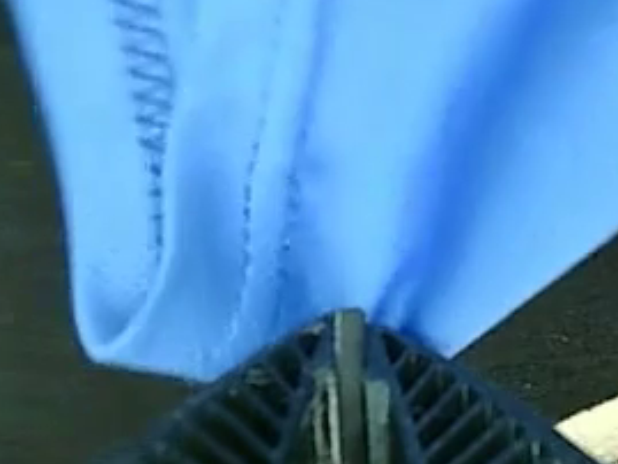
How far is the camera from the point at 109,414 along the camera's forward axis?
0.852ft

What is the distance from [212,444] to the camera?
10.9 centimetres

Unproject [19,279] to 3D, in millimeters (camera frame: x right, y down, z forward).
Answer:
(-61, 10, 235)

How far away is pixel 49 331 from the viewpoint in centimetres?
24.3

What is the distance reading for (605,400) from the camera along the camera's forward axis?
0.29 m

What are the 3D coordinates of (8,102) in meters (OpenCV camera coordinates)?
(-0.057, -0.025, 0.209)

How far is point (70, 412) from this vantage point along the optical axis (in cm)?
25.8

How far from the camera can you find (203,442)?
0.11m

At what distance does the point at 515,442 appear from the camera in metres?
0.11

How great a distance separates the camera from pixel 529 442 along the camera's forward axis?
10.5cm

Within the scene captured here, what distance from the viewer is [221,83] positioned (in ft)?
0.55
